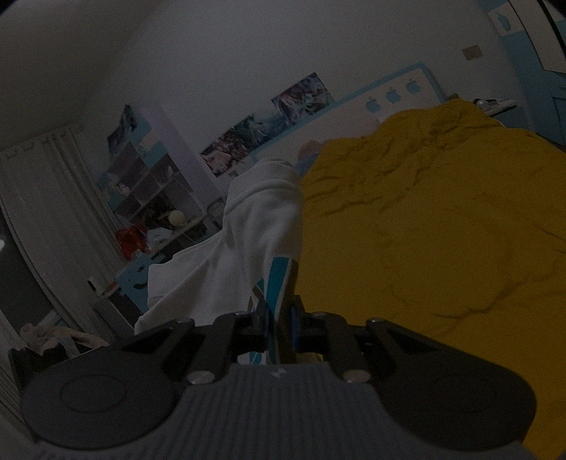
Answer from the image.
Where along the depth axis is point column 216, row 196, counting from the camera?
232 cm.
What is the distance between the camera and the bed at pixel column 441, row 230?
Its depth is about 54 cm.
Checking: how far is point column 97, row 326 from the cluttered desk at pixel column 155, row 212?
approx 138 cm
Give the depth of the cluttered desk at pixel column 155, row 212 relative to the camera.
It's about 263 cm away.
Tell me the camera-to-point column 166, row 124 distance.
The depth is 207 cm.
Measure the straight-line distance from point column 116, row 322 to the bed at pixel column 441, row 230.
Roughly 259 cm.
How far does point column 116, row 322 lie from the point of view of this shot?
206 cm.
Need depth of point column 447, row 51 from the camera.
121 cm.
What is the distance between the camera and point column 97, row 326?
Approximately 212 cm.
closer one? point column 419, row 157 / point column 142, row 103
I'd say point column 419, row 157.
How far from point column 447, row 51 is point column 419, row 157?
Somewhere around 115 cm.
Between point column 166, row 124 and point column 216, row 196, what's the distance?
Roughly 83 cm.
